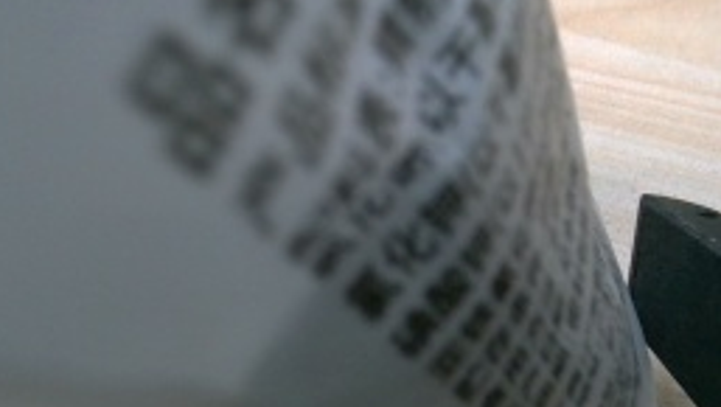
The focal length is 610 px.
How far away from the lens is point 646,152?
13.6cm

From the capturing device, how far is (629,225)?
12.8 cm

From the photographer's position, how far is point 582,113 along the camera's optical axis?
0.488 ft

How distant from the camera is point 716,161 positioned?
0.419ft

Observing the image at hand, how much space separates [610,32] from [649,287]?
0.089m

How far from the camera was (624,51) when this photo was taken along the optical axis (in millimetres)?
154

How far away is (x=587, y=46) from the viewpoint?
15.9 cm

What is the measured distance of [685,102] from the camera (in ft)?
0.454

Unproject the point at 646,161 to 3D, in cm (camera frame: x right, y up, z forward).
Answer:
(6.4, 0.9, 13.4)

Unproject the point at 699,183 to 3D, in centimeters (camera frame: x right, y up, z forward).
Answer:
(7.2, 0.4, 12.7)

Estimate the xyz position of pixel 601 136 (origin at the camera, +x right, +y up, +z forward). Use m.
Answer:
(0.057, 0.016, 0.143)

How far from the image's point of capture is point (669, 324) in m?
0.090

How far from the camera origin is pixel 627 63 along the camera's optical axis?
0.152m
